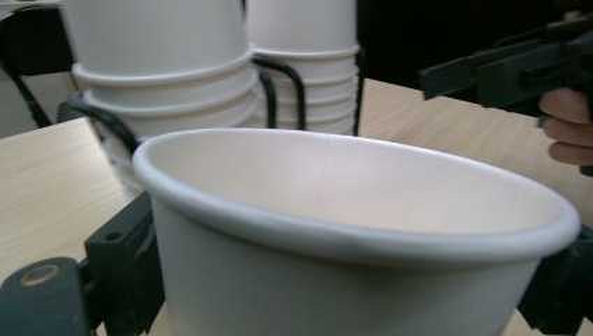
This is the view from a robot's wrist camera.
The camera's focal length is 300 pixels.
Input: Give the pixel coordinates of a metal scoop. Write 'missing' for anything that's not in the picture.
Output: missing
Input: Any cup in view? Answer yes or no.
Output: Yes
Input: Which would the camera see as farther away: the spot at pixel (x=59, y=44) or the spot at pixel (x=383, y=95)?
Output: spot at pixel (x=59, y=44)
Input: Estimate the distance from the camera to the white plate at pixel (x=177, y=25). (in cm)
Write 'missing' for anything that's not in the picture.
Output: missing
